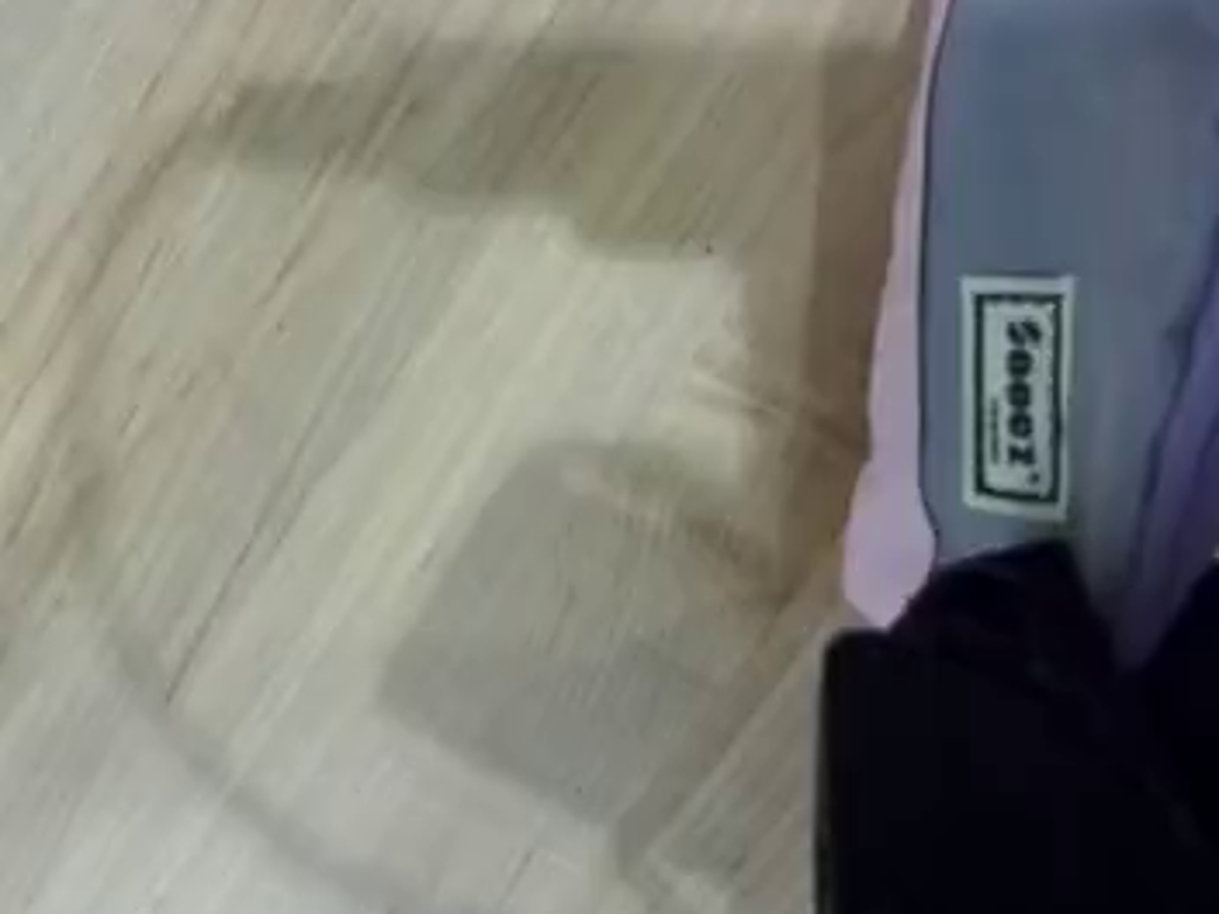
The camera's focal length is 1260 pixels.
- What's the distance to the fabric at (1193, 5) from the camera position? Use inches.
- 7 inches.
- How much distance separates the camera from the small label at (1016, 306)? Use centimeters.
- 19 centimeters.
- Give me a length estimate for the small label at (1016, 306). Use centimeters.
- 3 centimeters.
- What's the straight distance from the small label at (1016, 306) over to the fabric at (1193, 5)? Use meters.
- 0.05 meters.
